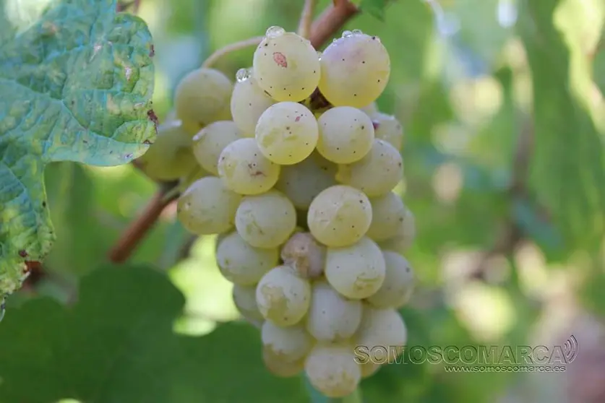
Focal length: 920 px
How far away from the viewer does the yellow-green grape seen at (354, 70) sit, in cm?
18.3 centimeters
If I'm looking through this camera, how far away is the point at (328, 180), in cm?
19.4 centimeters
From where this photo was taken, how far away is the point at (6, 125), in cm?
17.7 centimeters
